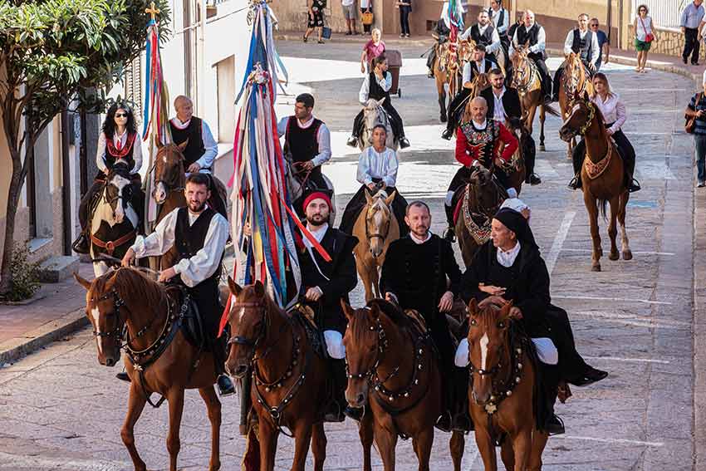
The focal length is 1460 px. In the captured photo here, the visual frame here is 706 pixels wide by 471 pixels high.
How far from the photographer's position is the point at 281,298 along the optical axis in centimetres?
1111

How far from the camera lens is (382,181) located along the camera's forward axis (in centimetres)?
1647

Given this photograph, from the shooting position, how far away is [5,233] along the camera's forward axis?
17516 millimetres

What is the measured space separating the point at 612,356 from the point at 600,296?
2738 mm

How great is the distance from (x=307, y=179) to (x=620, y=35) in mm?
32239

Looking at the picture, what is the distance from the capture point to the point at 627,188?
63.2 feet

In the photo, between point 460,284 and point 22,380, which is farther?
point 22,380

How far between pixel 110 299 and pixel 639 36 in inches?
1306

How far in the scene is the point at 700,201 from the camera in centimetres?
2377

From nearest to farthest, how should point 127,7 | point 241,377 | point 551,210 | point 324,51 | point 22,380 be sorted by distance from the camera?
point 241,377 → point 22,380 → point 127,7 → point 551,210 → point 324,51

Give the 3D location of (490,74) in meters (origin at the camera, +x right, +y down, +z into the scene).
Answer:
(1.94, -2.27, 20.62)

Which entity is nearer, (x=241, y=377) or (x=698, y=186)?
(x=241, y=377)

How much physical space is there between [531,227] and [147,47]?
737 cm

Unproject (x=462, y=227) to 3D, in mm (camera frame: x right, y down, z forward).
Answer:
(1188, -90, 15930)

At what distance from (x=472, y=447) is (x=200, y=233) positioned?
286cm

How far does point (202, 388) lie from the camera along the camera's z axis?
37.7ft

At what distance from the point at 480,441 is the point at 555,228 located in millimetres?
11834

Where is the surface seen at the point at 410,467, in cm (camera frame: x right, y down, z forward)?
(45, 182, 1150)

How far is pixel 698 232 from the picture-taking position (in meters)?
21.4

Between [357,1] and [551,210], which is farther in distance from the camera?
[357,1]

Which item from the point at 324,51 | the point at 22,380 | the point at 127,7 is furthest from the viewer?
the point at 324,51

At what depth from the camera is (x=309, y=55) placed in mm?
46906

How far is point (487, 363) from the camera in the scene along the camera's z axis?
9492 millimetres
